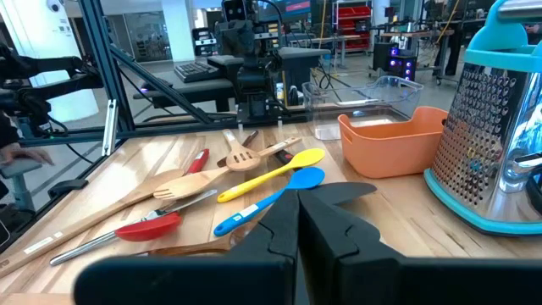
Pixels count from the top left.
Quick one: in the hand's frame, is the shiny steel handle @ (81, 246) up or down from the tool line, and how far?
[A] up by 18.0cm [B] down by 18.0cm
B
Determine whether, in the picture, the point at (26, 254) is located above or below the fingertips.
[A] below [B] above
A
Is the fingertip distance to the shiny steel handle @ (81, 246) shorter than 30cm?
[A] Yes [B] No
B
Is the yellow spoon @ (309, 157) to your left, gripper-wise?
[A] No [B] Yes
A
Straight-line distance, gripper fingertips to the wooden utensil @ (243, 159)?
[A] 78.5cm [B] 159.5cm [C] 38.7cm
C
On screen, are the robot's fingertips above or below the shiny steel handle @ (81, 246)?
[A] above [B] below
A
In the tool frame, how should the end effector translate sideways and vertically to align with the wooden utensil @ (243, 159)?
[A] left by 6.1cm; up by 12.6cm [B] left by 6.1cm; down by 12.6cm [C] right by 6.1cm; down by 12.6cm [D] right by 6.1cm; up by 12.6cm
B
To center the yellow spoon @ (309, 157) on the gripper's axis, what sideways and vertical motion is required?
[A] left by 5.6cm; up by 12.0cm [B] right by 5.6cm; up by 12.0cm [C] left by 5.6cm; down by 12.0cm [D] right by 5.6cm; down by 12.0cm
D
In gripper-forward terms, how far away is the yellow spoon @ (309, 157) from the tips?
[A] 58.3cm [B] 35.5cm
B
